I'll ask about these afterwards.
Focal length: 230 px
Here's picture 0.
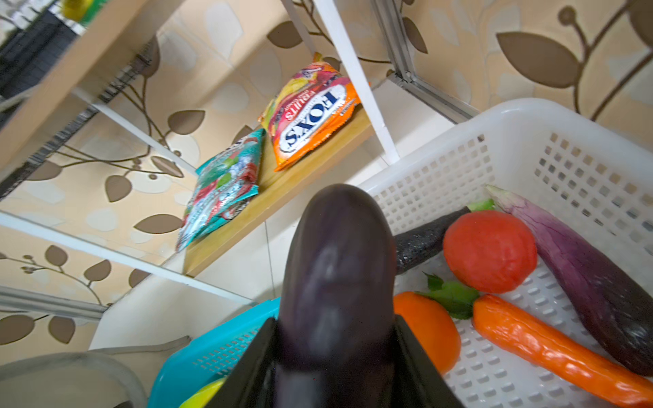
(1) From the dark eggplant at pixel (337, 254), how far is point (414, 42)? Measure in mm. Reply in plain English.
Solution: Best guess: 561 mm.
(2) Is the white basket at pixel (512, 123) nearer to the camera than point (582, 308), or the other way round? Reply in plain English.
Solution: The nearer one is point (582, 308).
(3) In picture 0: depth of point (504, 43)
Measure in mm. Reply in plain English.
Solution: It's roughly 296 mm from the lens.
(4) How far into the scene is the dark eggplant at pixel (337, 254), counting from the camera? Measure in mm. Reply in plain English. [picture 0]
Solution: I'd say 73 mm.
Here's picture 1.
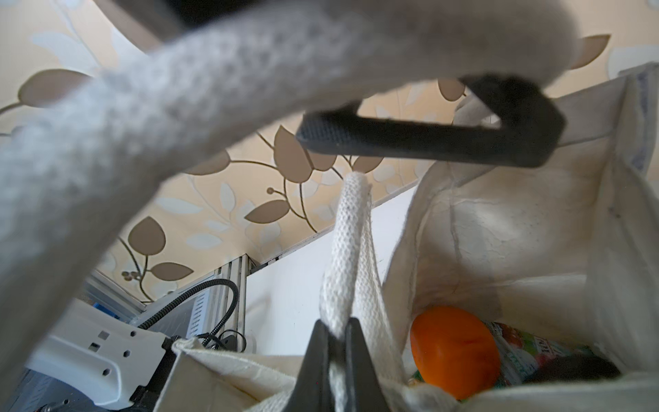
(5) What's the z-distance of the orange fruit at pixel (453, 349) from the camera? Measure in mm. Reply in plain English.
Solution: It's roughly 214 mm from the lens.
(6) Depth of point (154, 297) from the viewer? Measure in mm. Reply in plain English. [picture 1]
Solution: About 598 mm from the camera.
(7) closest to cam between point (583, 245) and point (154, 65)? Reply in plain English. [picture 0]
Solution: Point (583, 245).
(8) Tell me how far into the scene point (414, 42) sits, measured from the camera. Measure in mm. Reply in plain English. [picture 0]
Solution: That's 492 mm.
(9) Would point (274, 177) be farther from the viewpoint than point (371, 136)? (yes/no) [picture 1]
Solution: yes
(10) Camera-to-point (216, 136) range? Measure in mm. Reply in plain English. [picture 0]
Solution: Looks like 554 mm.
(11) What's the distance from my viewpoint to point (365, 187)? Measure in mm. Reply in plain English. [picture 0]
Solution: It's about 267 mm away.
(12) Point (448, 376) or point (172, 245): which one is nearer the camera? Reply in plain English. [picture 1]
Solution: Point (448, 376) sits closer.
